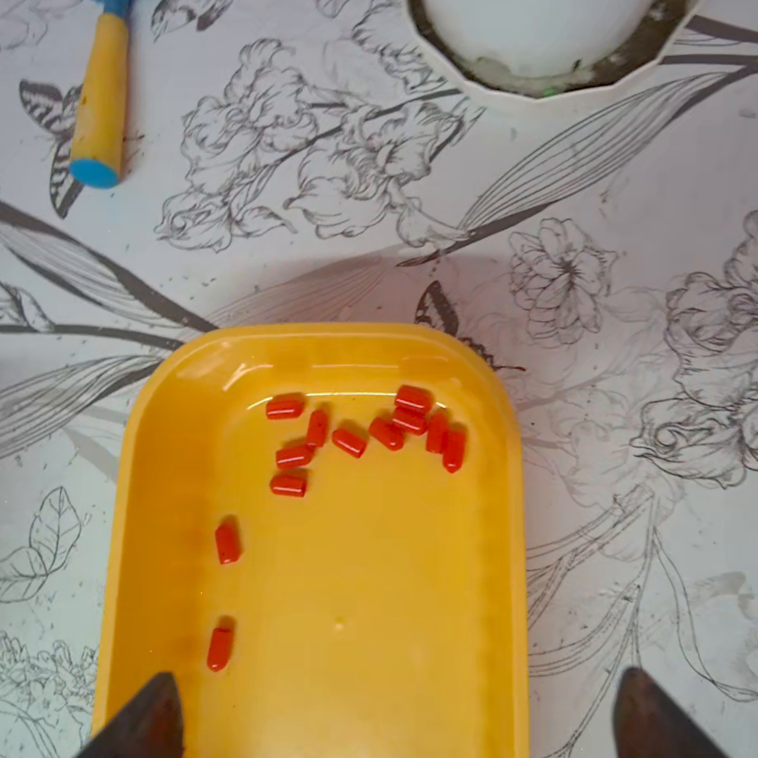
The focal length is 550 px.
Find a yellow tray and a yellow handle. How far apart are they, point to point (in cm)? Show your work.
Yellow tray: pixel (356, 733), depth ≈ 26.1 cm
Yellow handle: pixel (100, 116), depth ≈ 31.3 cm
Offset across the image ≈ 33.1 cm
Depth offset = 31.3 − 26.1 = 5.2 cm
Straight-line distance = √(offset across the image² + depth offset²) = √(33.1² + 5.2²) = 33.5 cm
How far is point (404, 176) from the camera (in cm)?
31.1
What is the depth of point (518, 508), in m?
0.21
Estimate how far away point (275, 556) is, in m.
0.28
